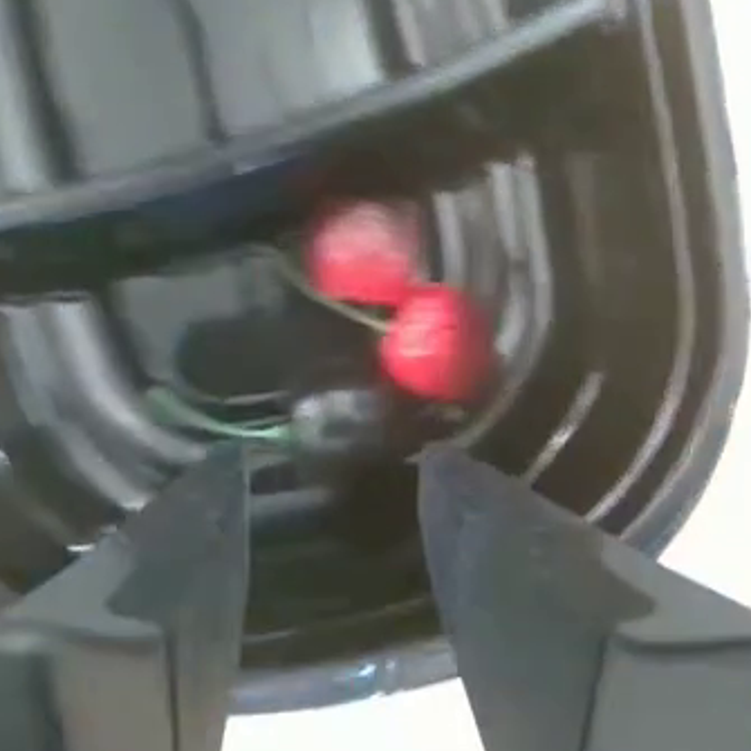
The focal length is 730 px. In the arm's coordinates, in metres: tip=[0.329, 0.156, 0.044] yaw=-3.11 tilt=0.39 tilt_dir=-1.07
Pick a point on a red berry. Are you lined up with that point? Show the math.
Red berry: pixel (436, 350)
Going straight down, the gripper lands at: (361, 463)
Offset right in the picture ≈ 0.013 m
Offset up in the picture ≈ 0.021 m
Picture right, in the arm's axes = (cos(yaw), sin(yaw)) = (cos(-3.11), sin(-3.11)) = (-1.000, -0.032)
Picture up, in the arm's axes = (-sin(yaw), cos(yaw)) = (0.032, -1.000)
Move = offset right × picture right + offset up × picture up = 0.013 × (-1.000, -0.032) + 0.021 × (0.032, -1.000) = (-0.012, -0.021) m
Target = tip + move = (0.329, 0.156) + (-0.012, -0.021) = (0.317, 0.135) m
Distance to move = √((-0.012)² + (-0.021)²) = 0.024 m
Lined up (within 0.02 m)? 0.024 ≥ 0.02, so no
